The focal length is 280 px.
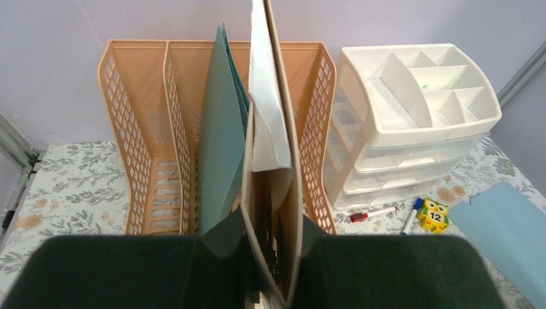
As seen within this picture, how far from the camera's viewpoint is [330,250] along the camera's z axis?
1.31 inches

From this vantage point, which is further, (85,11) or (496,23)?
(496,23)

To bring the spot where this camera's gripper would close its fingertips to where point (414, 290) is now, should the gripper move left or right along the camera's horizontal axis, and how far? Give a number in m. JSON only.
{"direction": "right", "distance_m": 0.018}

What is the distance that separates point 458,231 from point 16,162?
36.33 inches

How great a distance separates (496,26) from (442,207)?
40.2 centimetres

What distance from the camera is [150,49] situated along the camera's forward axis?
0.413m

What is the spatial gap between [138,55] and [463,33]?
63.5 centimetres

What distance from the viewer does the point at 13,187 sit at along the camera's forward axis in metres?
0.555

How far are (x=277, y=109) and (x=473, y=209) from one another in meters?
0.688

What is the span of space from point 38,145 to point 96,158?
0.426 feet

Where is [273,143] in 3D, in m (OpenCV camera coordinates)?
(0.000, -0.004, 0.083)

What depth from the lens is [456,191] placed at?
62.8 centimetres

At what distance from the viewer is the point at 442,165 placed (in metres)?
0.510

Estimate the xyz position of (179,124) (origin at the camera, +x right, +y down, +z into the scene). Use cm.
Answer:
(-16.1, -5.6, 47.2)

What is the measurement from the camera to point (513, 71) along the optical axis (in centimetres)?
70.7

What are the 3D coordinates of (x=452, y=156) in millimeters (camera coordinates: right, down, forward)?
(318, -1, 490)

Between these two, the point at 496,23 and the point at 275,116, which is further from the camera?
the point at 496,23

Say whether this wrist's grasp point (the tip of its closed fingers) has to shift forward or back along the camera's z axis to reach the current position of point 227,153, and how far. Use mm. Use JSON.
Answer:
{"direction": "forward", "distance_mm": 171}

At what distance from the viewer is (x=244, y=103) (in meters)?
0.291

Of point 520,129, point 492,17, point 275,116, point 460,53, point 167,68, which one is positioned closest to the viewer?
point 275,116

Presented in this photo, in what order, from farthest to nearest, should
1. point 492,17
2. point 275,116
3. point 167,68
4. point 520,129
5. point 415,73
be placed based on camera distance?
point 520,129
point 492,17
point 415,73
point 167,68
point 275,116

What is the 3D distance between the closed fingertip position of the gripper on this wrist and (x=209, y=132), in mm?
310

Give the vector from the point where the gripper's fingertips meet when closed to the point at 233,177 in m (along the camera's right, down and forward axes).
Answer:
(-0.041, 0.002, 0.142)

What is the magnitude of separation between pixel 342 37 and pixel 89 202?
1.902 feet

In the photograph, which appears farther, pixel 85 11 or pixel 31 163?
pixel 31 163

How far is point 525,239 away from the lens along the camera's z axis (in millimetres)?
563

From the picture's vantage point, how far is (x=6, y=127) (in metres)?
0.526
